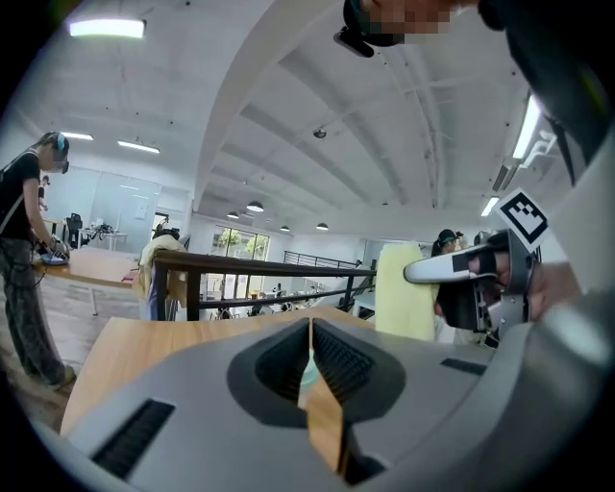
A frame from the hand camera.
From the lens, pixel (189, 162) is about 316.6 cm away.
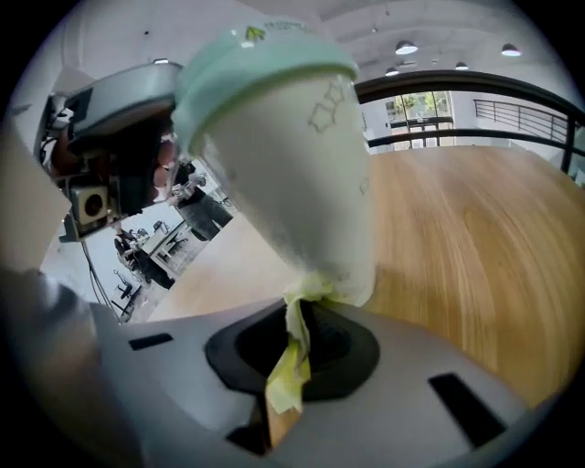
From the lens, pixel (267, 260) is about 23.5 cm away.
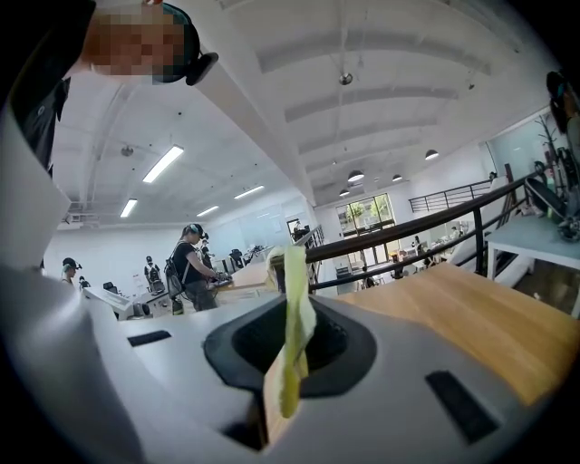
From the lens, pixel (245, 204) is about 559.5 cm away.
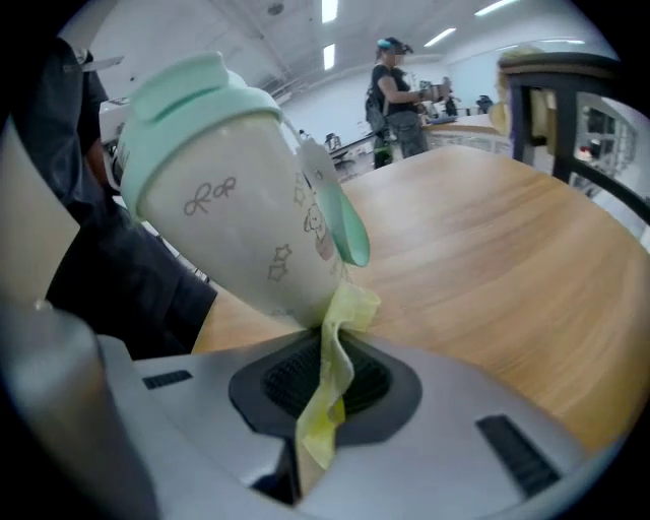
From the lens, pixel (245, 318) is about 21.7 cm away.
